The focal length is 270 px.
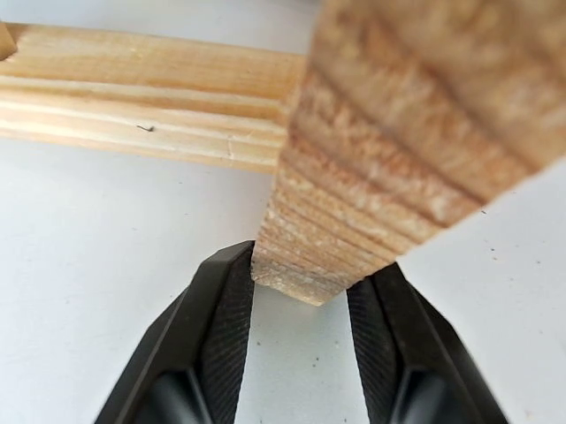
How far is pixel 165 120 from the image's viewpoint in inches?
3.81

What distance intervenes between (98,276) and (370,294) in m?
0.086

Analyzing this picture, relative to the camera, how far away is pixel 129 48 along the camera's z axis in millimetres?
108

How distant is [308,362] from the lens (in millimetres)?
82

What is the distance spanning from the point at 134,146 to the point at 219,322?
84 millimetres

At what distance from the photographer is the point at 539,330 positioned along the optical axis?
9.6 centimetres

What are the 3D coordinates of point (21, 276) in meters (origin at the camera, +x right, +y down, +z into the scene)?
(-0.088, 0.015, 0.087)

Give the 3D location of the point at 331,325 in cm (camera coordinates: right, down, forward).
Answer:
(1.3, 3.2, 8.9)

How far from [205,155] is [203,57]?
4.0 cm

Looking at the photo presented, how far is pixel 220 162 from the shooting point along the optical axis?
0.109 meters

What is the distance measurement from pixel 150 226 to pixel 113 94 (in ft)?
0.163

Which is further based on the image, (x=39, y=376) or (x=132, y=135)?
(x=132, y=135)

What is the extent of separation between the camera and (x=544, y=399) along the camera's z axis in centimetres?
8.4

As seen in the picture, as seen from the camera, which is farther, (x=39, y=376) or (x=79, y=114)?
(x=79, y=114)

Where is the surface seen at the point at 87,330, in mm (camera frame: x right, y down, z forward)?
(-62, 31, 81)

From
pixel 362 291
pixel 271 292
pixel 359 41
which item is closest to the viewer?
pixel 359 41

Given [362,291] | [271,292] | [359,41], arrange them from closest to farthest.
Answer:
[359,41]
[362,291]
[271,292]

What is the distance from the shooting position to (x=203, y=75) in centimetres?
10.3

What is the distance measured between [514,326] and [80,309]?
14.6cm

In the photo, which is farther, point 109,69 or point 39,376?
point 109,69

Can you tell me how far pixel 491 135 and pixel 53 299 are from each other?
0.383 ft

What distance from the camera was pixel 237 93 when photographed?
0.100 metres

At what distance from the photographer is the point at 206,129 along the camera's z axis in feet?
0.321
